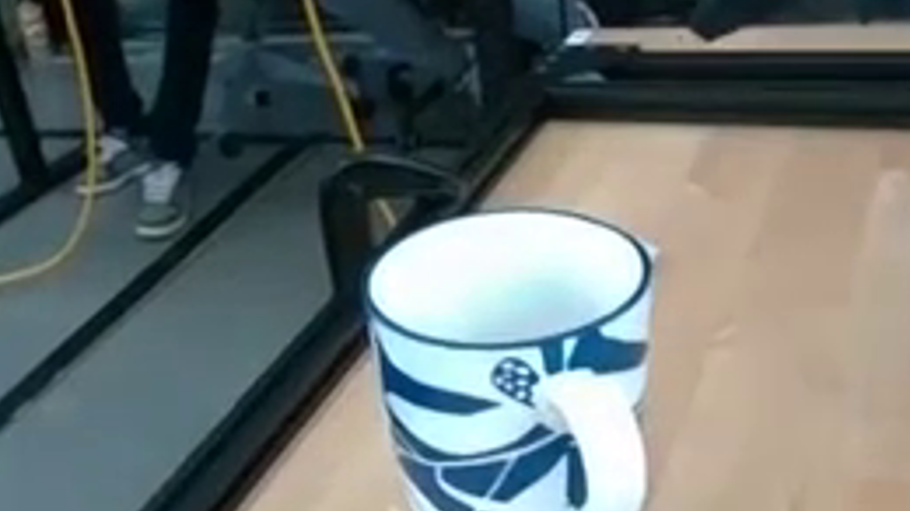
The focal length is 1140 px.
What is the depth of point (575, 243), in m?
0.356
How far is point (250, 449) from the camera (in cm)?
45.5
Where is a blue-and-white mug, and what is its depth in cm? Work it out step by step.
Pixel: (512, 295)
Opposite edges: (386, 404), (638, 404)
Size in the image = 638 - 386 = 252 px
Actual size ≈ 7.4 cm
Depth = focal length × actual size / size in the image = 1140 × 7.4 / 252 = 33.5 cm
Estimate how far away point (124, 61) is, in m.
2.931
